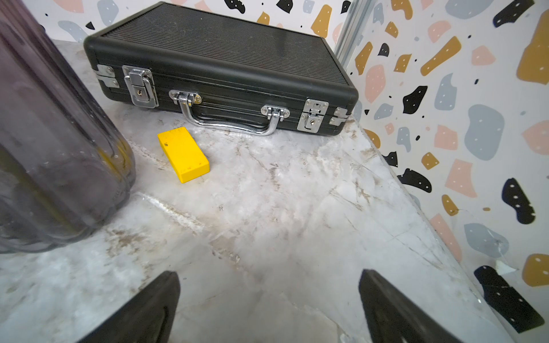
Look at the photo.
What depth would a depth sensor at the camera report for the black case?
[A] 12.6 cm [B] 37.5 cm [C] 21.7 cm
C

Determine the physical width of the yellow block.
[A] 3.0 cm [B] 6.3 cm
A

How far is the black case at pixel <248, 65> located from the yellow block at pixel <189, 162>?
[A] 5.9 cm [B] 12.1 cm
B

Compute the depth of the yellow block in camera coordinates.
[A] 12.0 cm [B] 7.6 cm [C] 18.8 cm
C

